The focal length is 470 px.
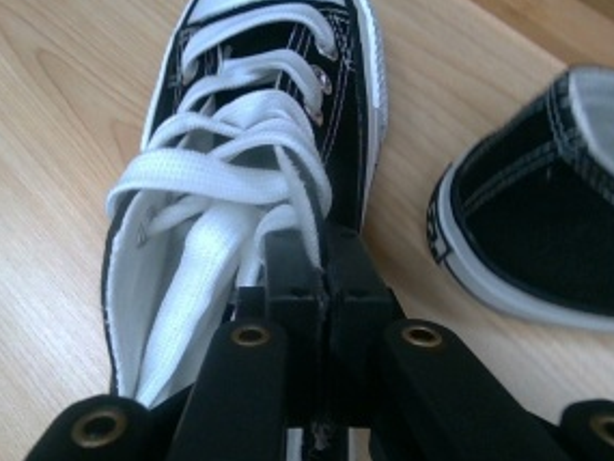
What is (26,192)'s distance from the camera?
19.3cm

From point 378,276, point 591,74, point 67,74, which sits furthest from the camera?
point 67,74

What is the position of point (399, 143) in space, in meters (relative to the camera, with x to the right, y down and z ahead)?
(0.038, -0.036, 0.201)

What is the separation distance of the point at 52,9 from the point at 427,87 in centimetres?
18.5

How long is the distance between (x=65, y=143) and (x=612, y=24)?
23.8 centimetres

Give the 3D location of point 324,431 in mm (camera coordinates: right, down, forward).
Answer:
(3, 37, 85)

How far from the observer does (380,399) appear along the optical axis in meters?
0.076

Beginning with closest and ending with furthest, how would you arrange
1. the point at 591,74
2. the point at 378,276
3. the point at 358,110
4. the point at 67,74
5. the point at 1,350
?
the point at 378,276 → the point at 591,74 → the point at 358,110 → the point at 1,350 → the point at 67,74

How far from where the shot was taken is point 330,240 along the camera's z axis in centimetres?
10.8

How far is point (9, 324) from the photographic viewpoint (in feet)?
0.574

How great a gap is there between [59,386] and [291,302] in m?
0.135

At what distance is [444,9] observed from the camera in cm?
22.2

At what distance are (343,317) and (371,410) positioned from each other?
0.65 inches

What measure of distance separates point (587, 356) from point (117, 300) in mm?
162

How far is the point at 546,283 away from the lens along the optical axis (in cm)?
14.5

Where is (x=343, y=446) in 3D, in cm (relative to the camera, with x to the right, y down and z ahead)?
(0.7, 4.0, 8.6)

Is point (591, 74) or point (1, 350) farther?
point (1, 350)

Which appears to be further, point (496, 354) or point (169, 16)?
point (169, 16)

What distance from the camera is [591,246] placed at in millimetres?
129

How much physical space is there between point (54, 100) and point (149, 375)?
0.503ft

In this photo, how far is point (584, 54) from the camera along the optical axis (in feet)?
0.680

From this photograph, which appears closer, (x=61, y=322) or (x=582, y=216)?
(x=582, y=216)

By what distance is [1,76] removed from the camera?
211 millimetres
